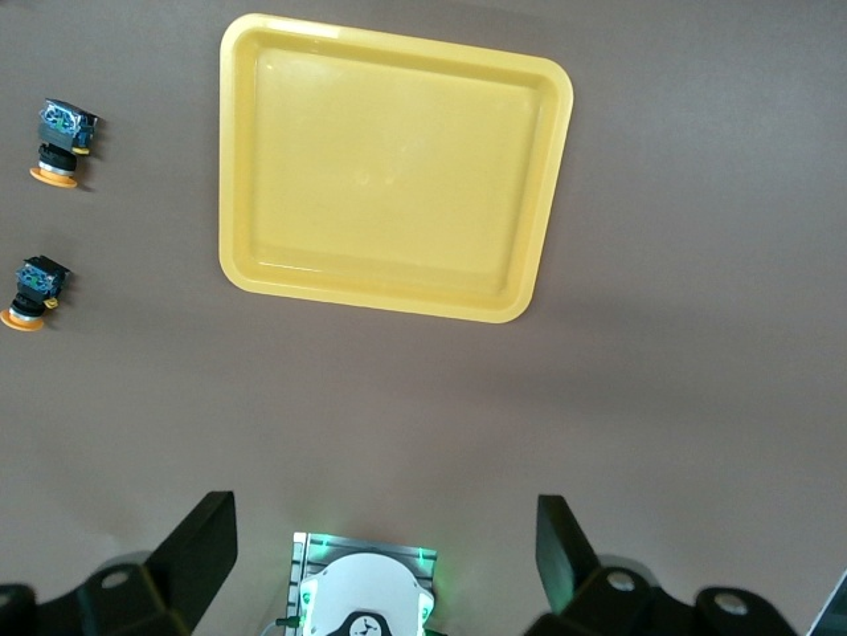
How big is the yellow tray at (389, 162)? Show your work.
Physical size ~ 33.4 cm
Edges: (219, 147), (552, 196)
Size in pixels = sqrt((552 - 219)**2 + (196 - 147)**2) = 337 px
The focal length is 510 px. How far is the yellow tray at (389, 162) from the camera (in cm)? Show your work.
Distance = focal length * physical size / size in pixels = 510 * 33.4 / 337 = 50.5 cm
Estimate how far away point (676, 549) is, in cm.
69.3
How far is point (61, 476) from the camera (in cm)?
65.3
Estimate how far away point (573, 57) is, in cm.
49.7
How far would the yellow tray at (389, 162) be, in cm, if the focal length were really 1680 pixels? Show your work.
Distance = focal length * physical size / size in pixels = 1680 * 33.4 / 337 = 166.5 cm
